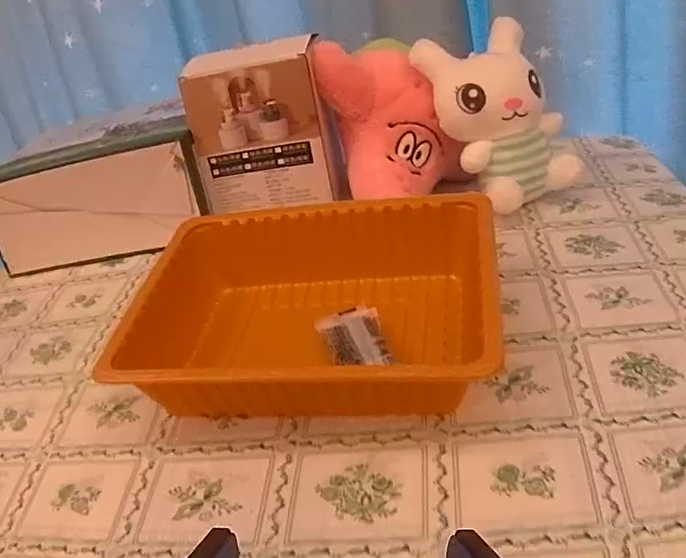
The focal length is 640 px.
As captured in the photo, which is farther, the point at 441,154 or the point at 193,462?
the point at 441,154

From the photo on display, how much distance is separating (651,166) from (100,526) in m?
0.683

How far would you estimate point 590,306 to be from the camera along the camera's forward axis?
493 millimetres

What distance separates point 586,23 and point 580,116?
0.424 feet

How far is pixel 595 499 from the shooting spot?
0.345m

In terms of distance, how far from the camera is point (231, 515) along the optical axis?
0.383 meters

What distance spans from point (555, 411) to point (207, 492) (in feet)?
0.776

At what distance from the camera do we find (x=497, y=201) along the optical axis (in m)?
0.621

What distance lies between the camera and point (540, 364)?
1.481 feet

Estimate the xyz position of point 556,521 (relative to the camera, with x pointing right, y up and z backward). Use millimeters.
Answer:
(122, -134, -337)

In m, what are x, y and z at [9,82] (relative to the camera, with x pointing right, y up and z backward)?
(-0.625, 0.396, -1.090)

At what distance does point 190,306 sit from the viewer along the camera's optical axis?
1.796 feet

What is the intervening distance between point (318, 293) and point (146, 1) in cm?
65.1

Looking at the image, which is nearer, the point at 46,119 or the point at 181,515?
the point at 181,515

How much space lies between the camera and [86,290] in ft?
2.201

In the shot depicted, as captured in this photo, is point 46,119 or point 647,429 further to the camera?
point 46,119

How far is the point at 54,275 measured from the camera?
716 millimetres

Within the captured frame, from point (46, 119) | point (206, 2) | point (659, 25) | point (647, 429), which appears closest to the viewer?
point (647, 429)

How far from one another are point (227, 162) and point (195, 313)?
0.651ft

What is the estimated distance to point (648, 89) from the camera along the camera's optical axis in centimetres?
79.8

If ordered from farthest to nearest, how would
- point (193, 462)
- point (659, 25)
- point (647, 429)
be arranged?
point (659, 25) → point (193, 462) → point (647, 429)

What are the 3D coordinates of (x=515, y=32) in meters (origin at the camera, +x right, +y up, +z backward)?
(0.176, 0.262, -0.633)

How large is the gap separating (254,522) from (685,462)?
272 millimetres
